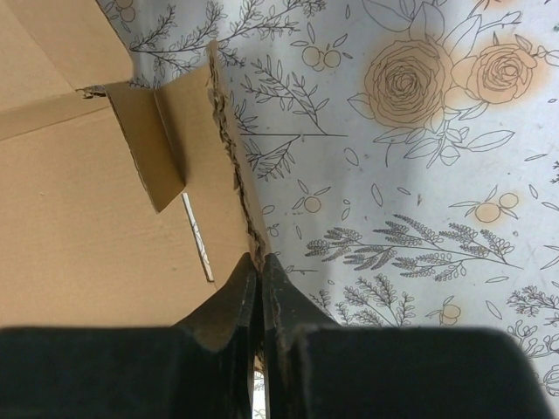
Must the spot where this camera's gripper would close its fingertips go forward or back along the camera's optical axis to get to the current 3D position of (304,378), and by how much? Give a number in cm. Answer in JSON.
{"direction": "back", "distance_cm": 11.7}

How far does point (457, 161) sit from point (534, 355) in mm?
121

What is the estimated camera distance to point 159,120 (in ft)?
0.68

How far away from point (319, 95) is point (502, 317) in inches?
6.19

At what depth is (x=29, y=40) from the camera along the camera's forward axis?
0.16 metres

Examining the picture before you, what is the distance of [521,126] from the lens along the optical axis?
0.18 meters

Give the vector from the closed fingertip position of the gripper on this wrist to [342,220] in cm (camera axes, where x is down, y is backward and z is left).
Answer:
(-1.4, -6.3, -4.3)

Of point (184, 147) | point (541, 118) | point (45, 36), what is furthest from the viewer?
point (184, 147)

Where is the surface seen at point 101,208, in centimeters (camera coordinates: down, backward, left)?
(-0.1, -24.4, 11.8)

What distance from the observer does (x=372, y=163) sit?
7.86 inches

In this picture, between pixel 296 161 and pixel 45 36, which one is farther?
pixel 296 161

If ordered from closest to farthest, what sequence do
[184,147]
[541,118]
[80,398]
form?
[80,398] → [541,118] → [184,147]

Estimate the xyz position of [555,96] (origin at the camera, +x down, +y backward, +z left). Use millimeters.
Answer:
(-51, -176, -125)

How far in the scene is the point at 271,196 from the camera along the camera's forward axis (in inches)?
8.47

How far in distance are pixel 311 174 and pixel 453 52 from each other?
88mm

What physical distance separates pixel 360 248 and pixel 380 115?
0.07 m

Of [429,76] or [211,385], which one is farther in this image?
[429,76]

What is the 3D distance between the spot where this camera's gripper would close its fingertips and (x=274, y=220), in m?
0.07

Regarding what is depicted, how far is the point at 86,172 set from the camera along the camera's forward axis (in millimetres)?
238

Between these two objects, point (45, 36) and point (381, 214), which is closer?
point (45, 36)

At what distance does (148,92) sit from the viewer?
20.2 cm

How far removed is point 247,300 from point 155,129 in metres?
0.14

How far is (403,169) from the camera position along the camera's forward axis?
0.649 ft

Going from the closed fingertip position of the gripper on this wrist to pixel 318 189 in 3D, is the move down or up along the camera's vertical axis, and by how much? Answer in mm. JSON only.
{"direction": "up", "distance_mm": 31}

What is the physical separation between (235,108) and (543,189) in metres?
0.16

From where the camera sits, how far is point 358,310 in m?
0.23

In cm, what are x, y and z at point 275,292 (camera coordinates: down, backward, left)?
(2.2, -9.8, 0.1)
